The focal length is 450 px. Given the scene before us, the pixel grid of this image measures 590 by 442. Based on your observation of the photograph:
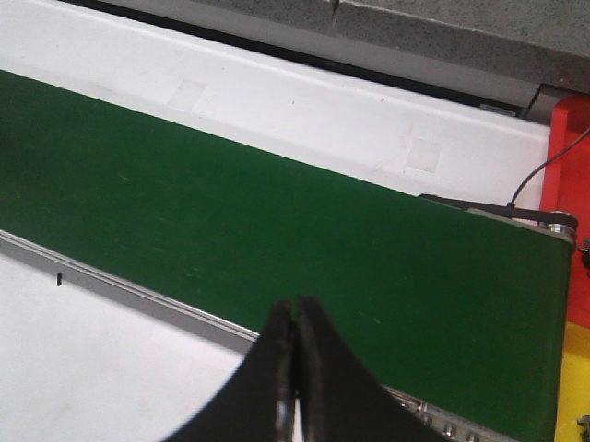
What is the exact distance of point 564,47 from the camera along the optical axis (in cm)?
41.4

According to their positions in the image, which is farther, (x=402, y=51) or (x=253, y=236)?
(x=402, y=51)

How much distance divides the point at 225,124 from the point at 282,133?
0.067 meters

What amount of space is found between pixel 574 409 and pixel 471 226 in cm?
15.2

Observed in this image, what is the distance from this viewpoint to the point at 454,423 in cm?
27.2

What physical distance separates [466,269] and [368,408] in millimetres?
281

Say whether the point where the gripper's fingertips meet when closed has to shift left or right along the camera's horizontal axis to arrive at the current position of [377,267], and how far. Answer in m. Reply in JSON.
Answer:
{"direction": "right", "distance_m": 0.059}

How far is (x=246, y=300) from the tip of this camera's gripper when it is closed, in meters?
0.205

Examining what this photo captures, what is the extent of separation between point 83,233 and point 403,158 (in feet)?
1.014

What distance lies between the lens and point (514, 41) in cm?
42.3

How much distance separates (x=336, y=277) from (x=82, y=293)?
0.753 ft

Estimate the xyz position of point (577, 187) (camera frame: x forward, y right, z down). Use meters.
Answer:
(0.441, 0.275, -0.022)

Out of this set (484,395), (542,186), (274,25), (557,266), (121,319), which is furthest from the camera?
(274,25)

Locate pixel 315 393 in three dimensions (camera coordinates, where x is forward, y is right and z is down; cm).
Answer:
(7.2, 0.4, 2.9)

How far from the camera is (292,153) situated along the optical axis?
1.581 ft

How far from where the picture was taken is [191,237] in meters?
0.346

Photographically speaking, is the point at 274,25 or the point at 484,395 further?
the point at 274,25

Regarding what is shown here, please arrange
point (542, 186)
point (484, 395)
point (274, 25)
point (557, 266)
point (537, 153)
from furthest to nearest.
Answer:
1. point (274, 25)
2. point (537, 153)
3. point (542, 186)
4. point (557, 266)
5. point (484, 395)

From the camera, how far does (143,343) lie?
0.374 metres

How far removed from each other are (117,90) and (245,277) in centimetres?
34.1

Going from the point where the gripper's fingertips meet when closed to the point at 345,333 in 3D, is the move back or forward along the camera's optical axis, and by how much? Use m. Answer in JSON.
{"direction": "forward", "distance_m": 0.185}

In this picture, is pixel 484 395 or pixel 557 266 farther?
pixel 557 266

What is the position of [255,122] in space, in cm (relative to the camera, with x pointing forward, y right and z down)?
(51.0, -4.1, -9.9)

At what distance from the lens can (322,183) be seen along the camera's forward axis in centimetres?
36.8

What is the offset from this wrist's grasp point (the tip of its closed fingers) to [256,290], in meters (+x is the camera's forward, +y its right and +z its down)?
(0.204, -0.028, 0.025)

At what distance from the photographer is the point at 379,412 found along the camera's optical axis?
6.6cm

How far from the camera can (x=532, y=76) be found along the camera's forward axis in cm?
44.5
